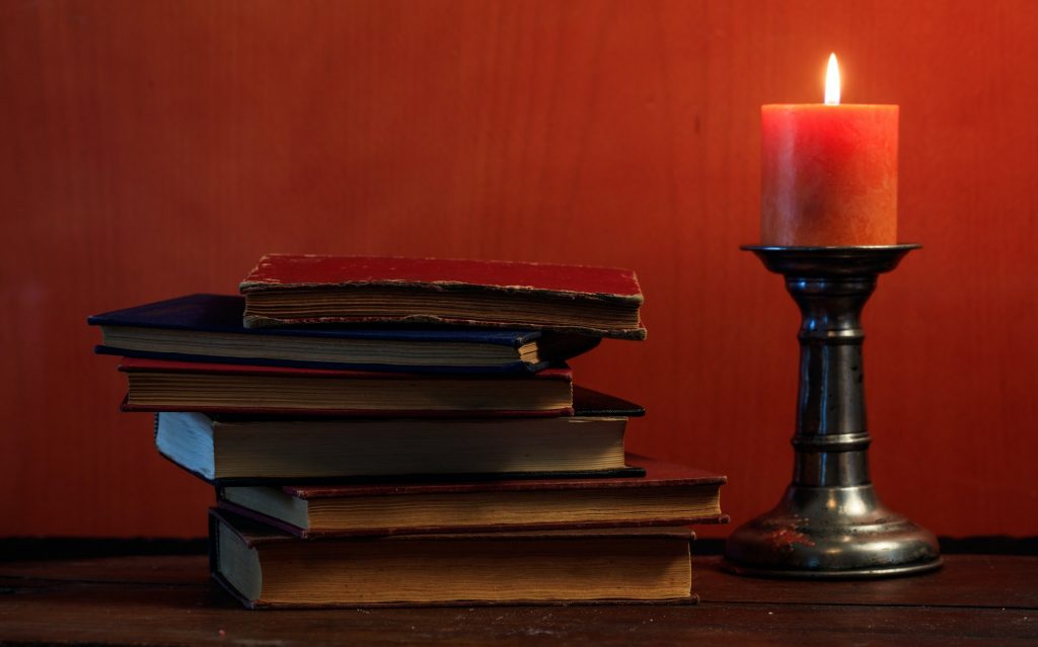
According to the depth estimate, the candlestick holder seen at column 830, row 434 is 94.0 centimeters from the camera.
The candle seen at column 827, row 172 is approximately 6.1 centimeters in width.
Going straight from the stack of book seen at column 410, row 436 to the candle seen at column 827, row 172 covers 22.5 centimeters.
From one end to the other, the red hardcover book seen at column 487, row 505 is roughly 21.3 centimeters.
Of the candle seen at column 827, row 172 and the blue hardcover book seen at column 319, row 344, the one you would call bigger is the blue hardcover book.
